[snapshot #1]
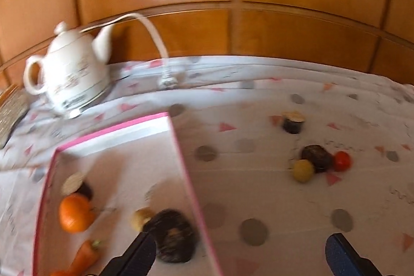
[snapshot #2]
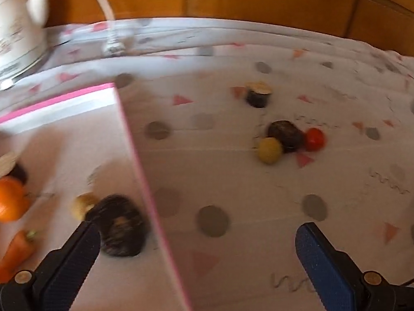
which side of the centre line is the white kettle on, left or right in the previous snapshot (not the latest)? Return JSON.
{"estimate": "left"}
